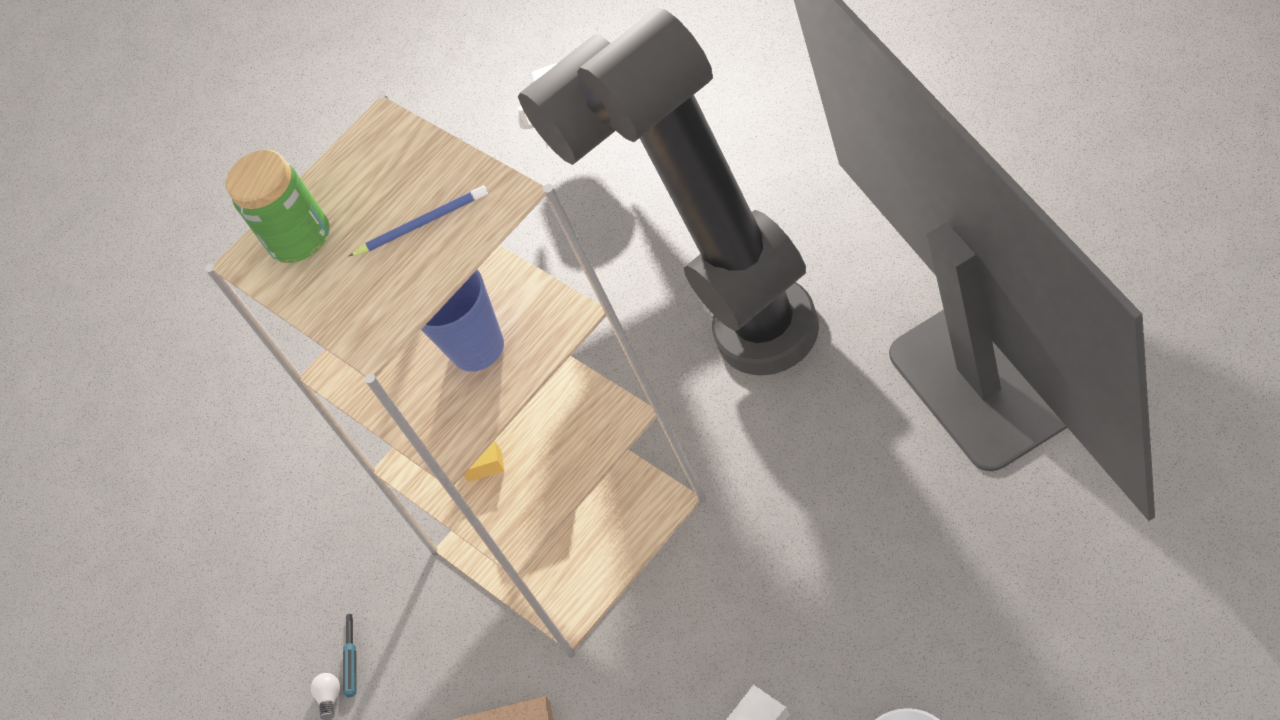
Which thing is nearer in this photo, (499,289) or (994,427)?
(499,289)

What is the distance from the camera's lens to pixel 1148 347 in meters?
2.051

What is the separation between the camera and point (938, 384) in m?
2.087

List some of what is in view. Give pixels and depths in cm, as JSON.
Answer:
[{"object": "pen", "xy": [422, 220], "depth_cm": 162.6}, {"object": "screwdriver", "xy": [349, 661], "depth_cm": 208.9}]

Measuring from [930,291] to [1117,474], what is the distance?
42.4 centimetres

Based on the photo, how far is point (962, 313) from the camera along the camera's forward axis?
192.3 cm

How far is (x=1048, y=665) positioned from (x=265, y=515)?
993 millimetres

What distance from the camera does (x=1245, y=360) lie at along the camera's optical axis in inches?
79.09

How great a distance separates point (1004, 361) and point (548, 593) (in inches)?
23.62

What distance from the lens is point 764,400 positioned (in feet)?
7.058

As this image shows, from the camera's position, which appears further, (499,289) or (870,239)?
(870,239)

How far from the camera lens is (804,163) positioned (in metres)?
2.334

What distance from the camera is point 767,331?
7.008ft

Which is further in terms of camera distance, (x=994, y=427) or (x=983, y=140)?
(x=983, y=140)

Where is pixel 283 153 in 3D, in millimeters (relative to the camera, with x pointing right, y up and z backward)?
(-524, 303, -2606)

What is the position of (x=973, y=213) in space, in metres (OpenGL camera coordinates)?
(0.334, 0.147, -1.775)

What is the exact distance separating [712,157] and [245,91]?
40.68 inches

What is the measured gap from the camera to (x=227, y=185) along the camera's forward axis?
1586 millimetres
